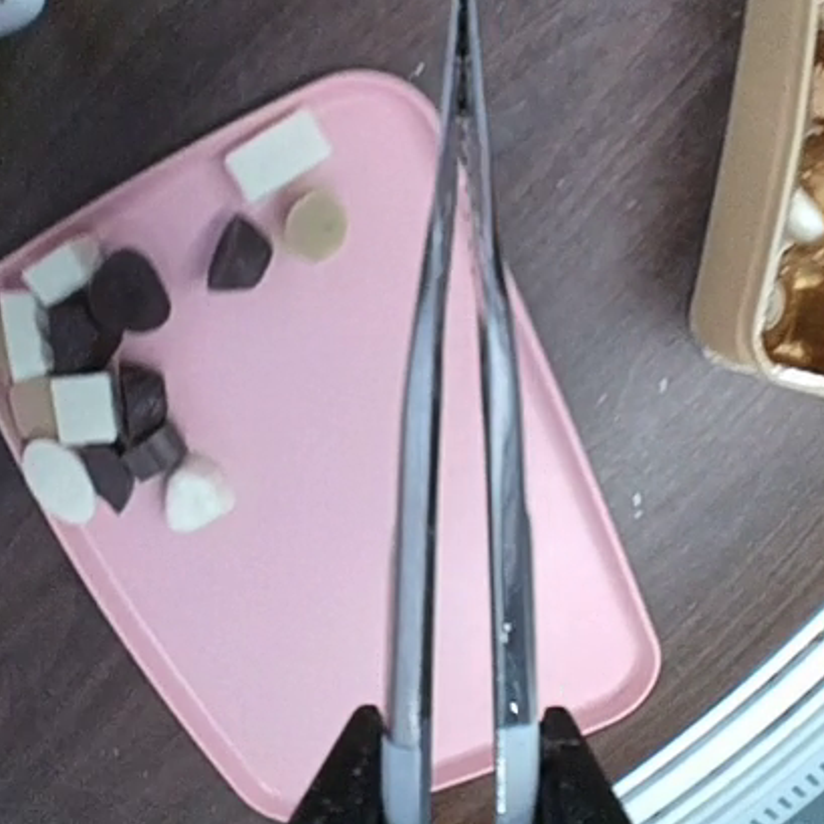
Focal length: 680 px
### Could you tell me how far to the left or right the pink tray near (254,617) is from the fingers? Use cm. Roughly is fine. Leave out the unit. Use signs: + is right.
-9

### What is the Euclidean distance from the gripper fingertips to the dark chocolate near (240,260)? Use cm. Roughly is fine. Leave out the unit.
18

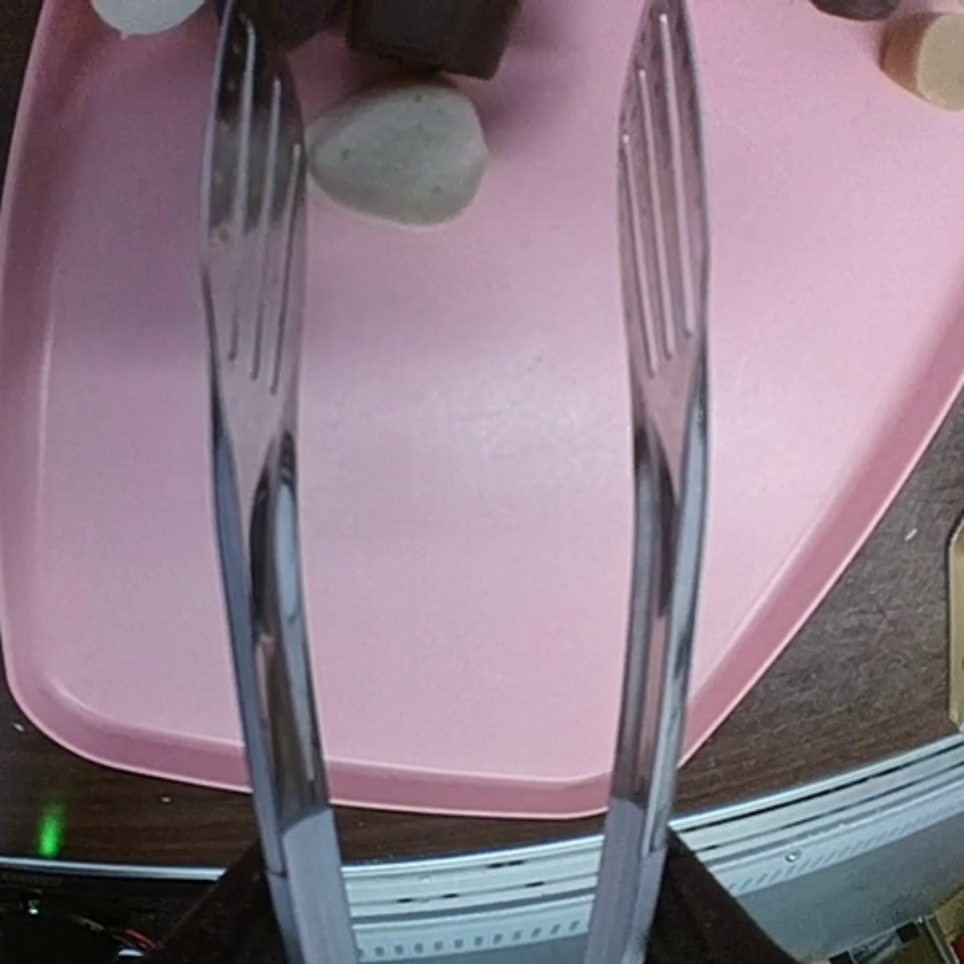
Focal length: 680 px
### Could you tell me how far to the left or right the pink tray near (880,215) is from the fingers? Use cm. Roughly is fine. Leave out the unit. Positive means right.
10

### What is the Euclidean distance from the gripper fingertips to the chocolate near (434,35)? Use cm. Roughly is fine. Leave out the unit.
12

